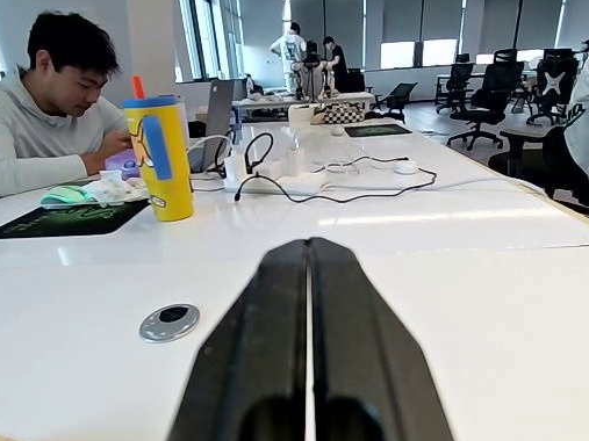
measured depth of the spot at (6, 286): 45.7 centimeters.
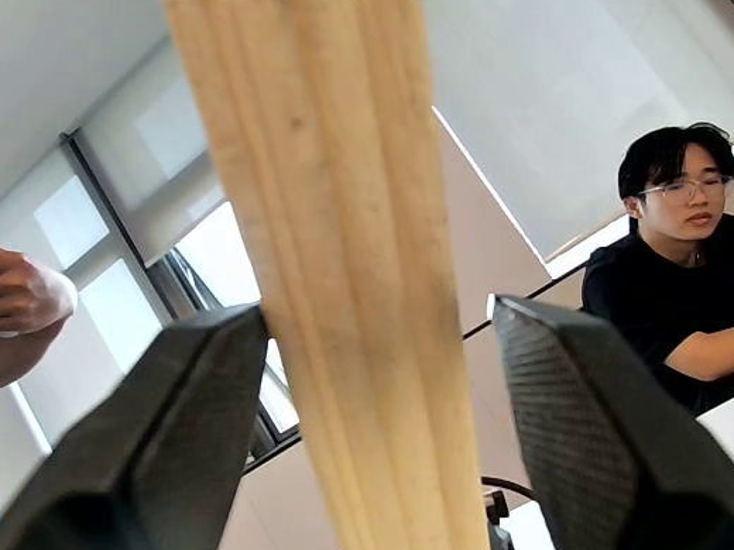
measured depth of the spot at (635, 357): 6.5 centimeters.
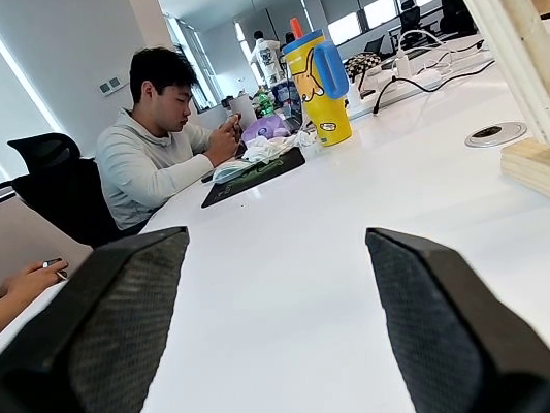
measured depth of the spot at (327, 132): 66.1 centimeters.
